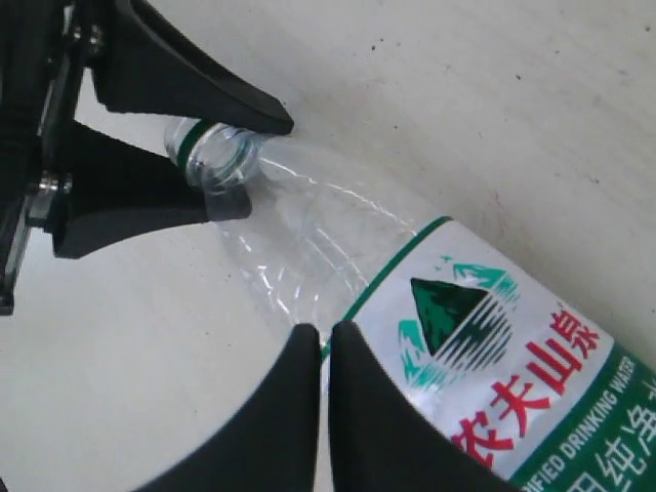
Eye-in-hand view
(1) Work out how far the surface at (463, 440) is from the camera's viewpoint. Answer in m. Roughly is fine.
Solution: Approximately 0.12m.
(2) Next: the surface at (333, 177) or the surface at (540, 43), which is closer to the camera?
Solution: The surface at (540, 43).
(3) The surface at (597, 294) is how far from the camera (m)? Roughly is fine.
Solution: Approximately 0.16m.
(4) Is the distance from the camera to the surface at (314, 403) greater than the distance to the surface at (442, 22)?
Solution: No.
